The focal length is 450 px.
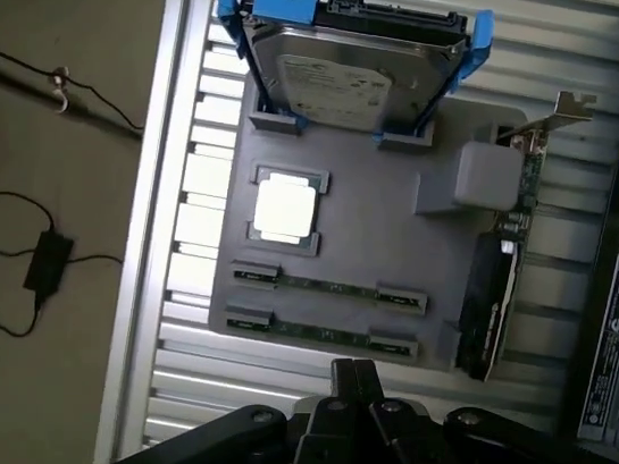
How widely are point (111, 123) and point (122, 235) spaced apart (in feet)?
1.922

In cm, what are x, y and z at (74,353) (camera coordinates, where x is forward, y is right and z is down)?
(120.3, -63.7, 33.0)

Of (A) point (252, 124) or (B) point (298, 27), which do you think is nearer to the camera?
(B) point (298, 27)

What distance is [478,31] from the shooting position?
182mm

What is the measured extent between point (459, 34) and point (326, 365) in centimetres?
25.4

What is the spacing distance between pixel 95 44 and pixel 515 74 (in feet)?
3.920

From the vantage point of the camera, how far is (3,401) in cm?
121.8

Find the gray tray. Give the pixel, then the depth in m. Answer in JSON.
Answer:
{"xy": [409, 253], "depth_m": 0.339}

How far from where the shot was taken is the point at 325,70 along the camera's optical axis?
0.232m

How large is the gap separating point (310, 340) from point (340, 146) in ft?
0.495

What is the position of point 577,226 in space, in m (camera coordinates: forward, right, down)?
(0.343, 0.209, -0.004)

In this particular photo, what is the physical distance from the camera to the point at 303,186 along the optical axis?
12.95 inches

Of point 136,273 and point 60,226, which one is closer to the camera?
point 136,273

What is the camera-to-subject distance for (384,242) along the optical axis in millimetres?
340

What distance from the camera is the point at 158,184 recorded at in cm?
35.9

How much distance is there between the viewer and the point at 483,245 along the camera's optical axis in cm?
29.6

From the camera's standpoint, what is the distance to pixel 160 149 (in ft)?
1.166

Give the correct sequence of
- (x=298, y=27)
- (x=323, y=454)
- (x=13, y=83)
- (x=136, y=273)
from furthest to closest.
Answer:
(x=13, y=83) → (x=136, y=273) → (x=298, y=27) → (x=323, y=454)
